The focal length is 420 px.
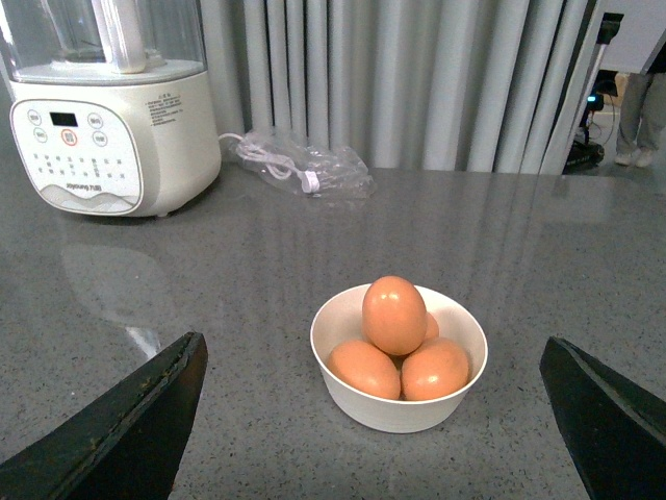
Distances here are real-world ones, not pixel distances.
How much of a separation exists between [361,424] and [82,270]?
338 millimetres

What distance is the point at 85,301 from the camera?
0.386m

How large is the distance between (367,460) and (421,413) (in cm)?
4.4

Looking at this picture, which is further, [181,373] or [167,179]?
[167,179]

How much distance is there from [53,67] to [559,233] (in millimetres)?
631

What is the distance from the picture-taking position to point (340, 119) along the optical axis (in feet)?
2.235

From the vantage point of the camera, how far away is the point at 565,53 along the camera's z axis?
1.968 feet

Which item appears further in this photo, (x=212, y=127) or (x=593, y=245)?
(x=212, y=127)

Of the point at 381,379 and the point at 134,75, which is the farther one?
the point at 134,75

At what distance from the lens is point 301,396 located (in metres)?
0.292

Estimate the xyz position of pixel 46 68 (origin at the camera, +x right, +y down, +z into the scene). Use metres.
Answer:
(-0.325, -0.212, 0.464)

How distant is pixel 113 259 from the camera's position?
0.450 meters

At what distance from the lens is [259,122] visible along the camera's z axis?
70.1 cm

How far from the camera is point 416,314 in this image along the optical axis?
0.863 feet

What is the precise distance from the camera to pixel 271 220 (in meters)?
0.541

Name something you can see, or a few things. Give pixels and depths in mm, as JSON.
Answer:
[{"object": "small white bowl", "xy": [395, 418], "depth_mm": 251}, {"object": "top brown egg", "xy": [394, 316], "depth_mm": 261}]

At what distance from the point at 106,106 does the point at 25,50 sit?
0.458 feet

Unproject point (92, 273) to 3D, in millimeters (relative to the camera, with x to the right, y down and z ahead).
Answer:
(-250, 19, 426)
